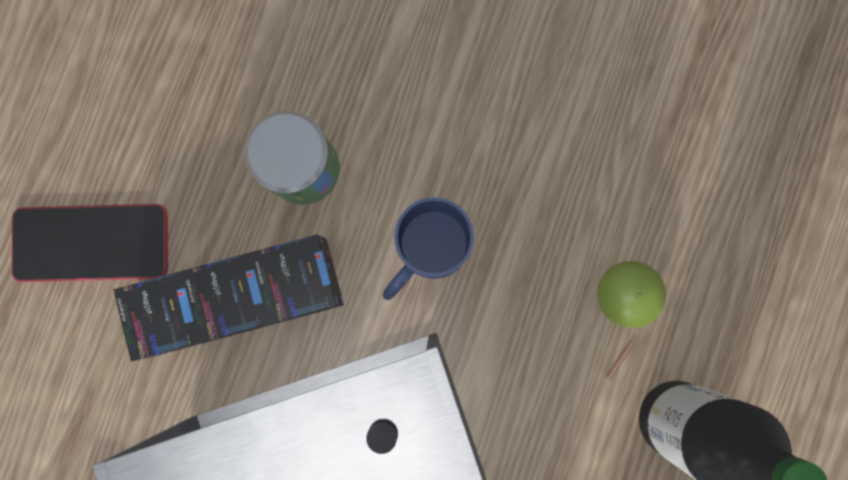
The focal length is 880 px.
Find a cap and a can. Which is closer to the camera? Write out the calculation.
Cap: at (382, 436), depth ≈ 59.9 cm
Can: at (292, 157), depth ≈ 77.6 cm
Compare the depths: 59.9 < 77.6
Closer to the camera: cap
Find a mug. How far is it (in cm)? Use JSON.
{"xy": [430, 241], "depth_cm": 87.6}
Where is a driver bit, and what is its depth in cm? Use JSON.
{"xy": [620, 360], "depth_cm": 86.5}
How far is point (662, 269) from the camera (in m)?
0.875
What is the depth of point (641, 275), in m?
0.819
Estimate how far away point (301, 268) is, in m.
0.810
